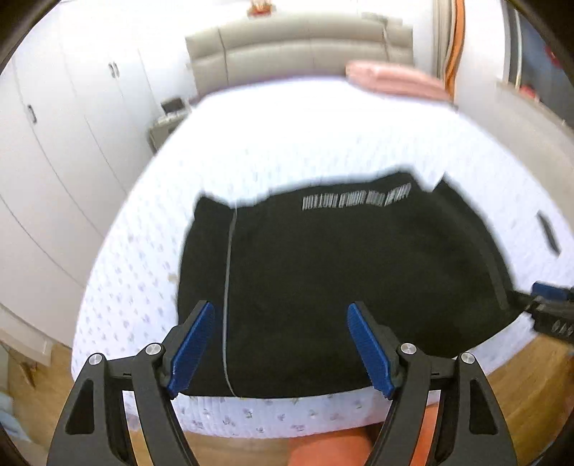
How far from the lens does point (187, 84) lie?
147.0 cm

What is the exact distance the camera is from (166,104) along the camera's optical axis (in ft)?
5.006

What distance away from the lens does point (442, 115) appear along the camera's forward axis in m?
0.823

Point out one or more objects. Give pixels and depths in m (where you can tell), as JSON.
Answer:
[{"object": "folded garment", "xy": [340, 287]}, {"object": "white bed", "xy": [287, 136], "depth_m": 0.669}]

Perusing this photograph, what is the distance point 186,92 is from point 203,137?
1369mm

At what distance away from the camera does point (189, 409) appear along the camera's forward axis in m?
0.233

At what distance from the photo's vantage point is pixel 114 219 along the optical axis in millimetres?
1174

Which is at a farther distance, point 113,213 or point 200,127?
point 113,213

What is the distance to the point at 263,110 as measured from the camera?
883mm

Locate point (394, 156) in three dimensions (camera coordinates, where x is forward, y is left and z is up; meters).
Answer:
(0.550, -0.320, 0.259)

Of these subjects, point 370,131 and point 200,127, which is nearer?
point 370,131

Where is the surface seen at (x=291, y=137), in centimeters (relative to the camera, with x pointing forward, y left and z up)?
(66.2, -2.6, 35.3)

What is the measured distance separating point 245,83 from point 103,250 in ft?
5.145

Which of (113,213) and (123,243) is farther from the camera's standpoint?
(113,213)

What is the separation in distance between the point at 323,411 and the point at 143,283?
0.384 metres

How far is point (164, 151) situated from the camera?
29.45 inches

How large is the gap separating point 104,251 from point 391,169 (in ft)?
2.562

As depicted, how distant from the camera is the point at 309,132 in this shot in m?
0.672
